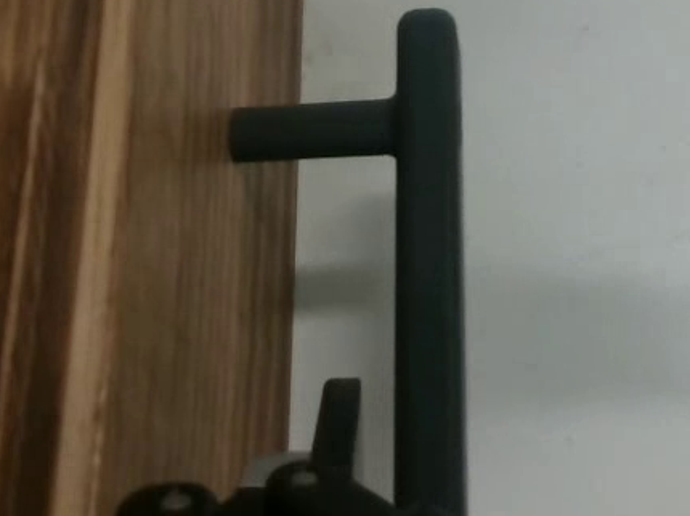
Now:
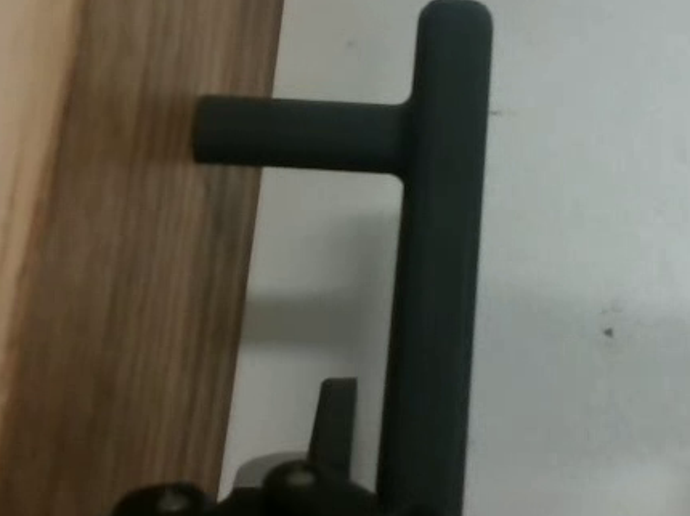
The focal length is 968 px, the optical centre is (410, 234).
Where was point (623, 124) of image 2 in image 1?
out of view
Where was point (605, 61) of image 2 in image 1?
out of view
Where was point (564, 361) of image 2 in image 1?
out of view
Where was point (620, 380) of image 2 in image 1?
out of view
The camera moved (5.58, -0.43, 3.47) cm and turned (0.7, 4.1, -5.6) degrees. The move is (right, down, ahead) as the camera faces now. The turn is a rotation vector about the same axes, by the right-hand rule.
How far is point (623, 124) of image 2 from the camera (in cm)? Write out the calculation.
Same point in image 1: out of view, so can't triangulate
Estimated depth ≈ 25.8 cm
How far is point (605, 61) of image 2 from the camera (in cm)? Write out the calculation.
Same point in image 1: out of view, so can't triangulate
Estimated depth ≈ 26.4 cm
